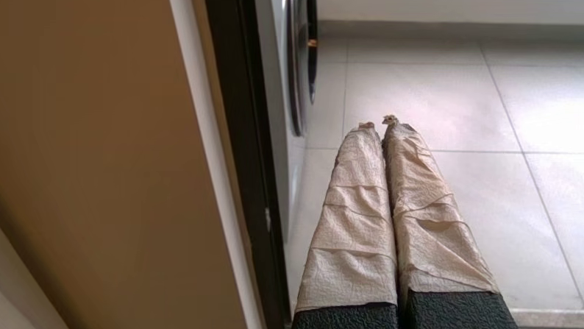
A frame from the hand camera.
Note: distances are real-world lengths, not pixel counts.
Point (575, 19) to point (266, 227), how far? Answer: roughly 2113 mm
When you look at this photo, can you tell me which of the two, point (183, 75) or point (266, 227), is positioned farther away from the camera that took it? Answer: point (266, 227)
Estimate the distance from the camera to point (287, 105). Answer: roughly 1079 mm
Does point (274, 291) appear closer to the camera than point (54, 154) in this picture? Answer yes or no. Answer: no
Tell me the distance from the viewpoint to point (340, 32). Answer: roughly 2360 mm
